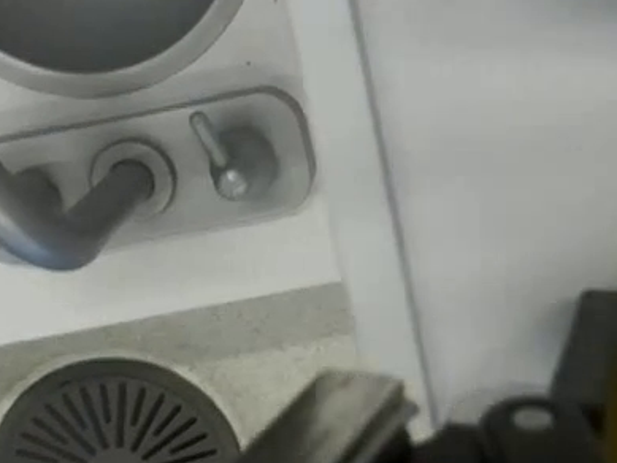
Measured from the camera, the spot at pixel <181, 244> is 0.574m away.
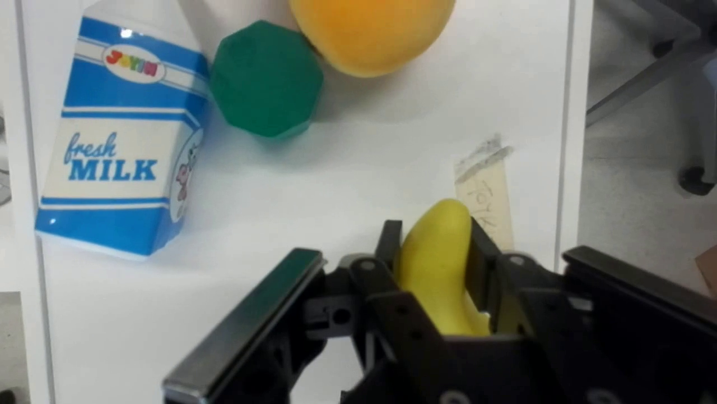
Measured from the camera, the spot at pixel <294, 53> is 0.143m away.
